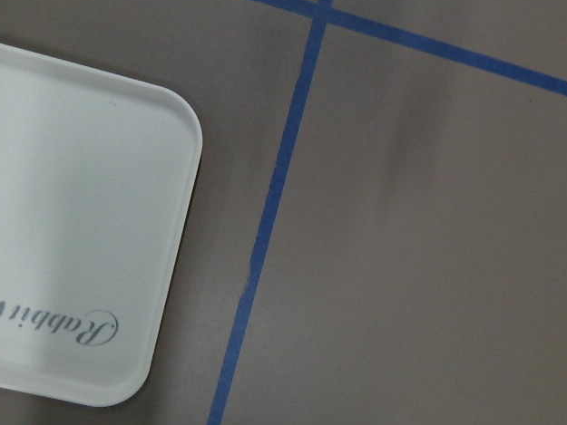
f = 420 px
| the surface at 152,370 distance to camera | 30.4cm. |
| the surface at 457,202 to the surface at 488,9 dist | 13.8cm. |
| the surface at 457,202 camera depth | 30.8cm. |
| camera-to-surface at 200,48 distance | 28.6cm. |
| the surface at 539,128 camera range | 30.7cm. |
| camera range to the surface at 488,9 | 29.7cm. |
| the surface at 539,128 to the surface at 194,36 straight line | 25.5cm. |
